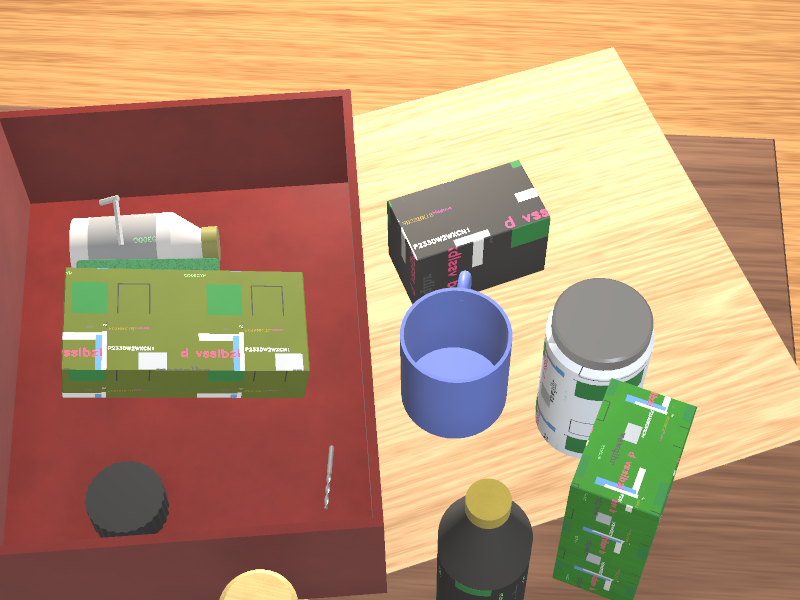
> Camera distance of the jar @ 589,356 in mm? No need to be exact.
1034 millimeters
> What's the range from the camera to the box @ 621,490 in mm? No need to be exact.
967 millimeters
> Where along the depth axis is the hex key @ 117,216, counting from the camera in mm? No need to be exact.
1206 millimeters
